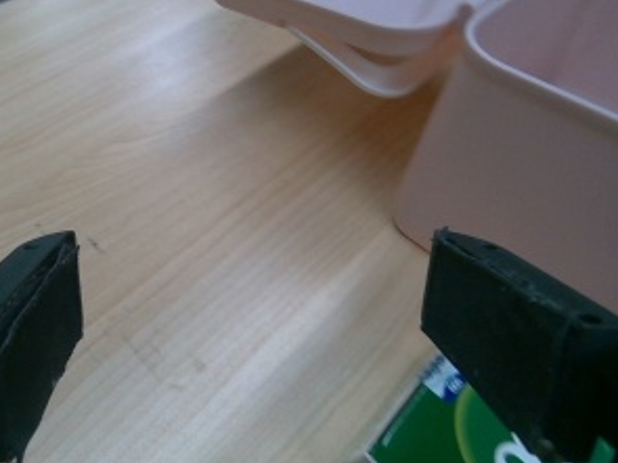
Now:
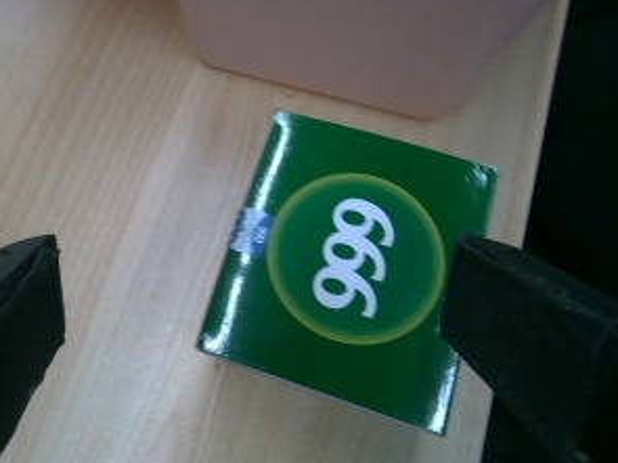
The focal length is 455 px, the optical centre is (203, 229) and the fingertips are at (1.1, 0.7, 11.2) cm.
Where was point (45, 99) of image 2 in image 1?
[253, 196]
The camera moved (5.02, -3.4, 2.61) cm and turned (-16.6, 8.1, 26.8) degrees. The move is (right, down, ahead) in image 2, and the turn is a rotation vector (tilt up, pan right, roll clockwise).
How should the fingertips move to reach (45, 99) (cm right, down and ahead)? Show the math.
Same point in image 1: (253, 196)
Lens distortion: small
With the camera's turn undone = (253, 196) rotated by (16.6, -8.1, -26.8) degrees = (138, 56)
Shift in x = 138 - 45 = 93 px
Pixels from centre = 138 - 203 = -65 px
Depth = (focal length * move right - pixels from centre * move ahead) / shift = (455 * 5.02 - (-65) * 2.61) / 93 = (2284.1 - (-169.65)) / 93 = 2453.75 / 93 = 26.4 cm
Right of the camera = (x - centre x) * depth / focal length = (45 - 203) * 26.4 / 455 = -9.2 cm
Down from the camera = (y - centre y) * depth / focal length = (99 - 229) * 26.4 / 455 = -7.5 cm
Offset = (right, down, depth) - fingertips = (-9.2, -7.5, 26.4) - (1.1, 0.7, 11.2) = (-10.3, -8.2, 15.2) cm
Between the fingers? no
